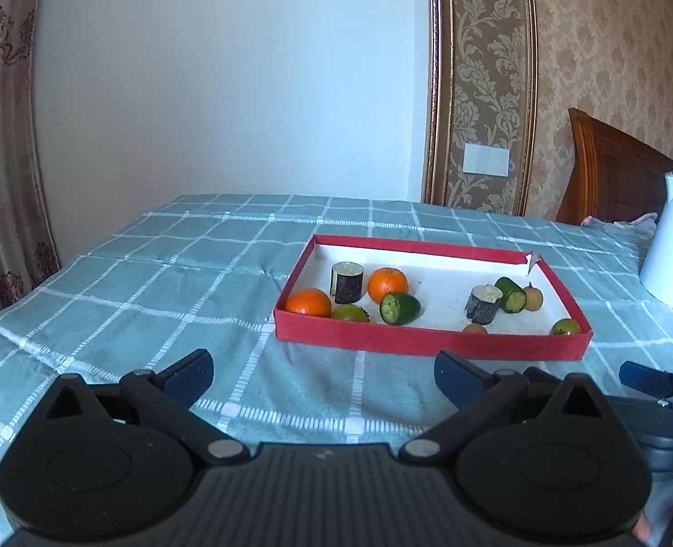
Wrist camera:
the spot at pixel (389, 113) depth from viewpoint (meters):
0.890
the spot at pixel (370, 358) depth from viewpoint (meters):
0.284
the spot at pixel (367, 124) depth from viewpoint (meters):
0.897
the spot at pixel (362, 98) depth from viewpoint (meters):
0.862
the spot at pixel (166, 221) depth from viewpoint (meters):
0.578
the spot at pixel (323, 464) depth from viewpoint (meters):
0.056
